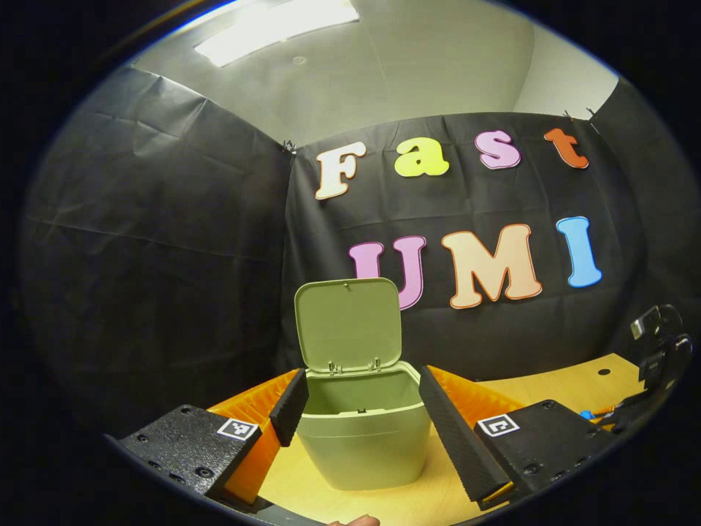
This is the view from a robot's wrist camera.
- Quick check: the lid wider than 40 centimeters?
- No
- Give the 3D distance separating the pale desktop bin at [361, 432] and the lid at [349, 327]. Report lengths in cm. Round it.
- 22 centimeters
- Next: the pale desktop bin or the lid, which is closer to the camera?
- The pale desktop bin
